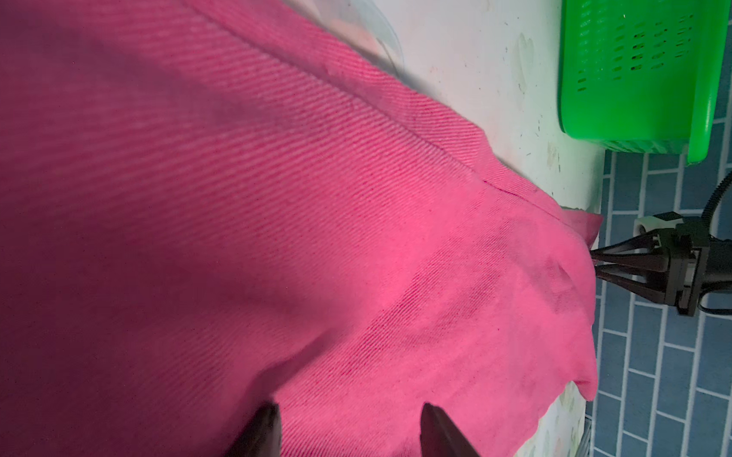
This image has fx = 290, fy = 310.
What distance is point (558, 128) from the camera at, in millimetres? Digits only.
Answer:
313
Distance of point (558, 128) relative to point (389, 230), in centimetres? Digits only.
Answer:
28.8
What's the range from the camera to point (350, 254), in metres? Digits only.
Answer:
0.104
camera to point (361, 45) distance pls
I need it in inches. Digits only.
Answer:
4.6
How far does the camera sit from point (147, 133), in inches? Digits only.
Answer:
2.5
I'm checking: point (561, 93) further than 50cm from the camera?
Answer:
No.
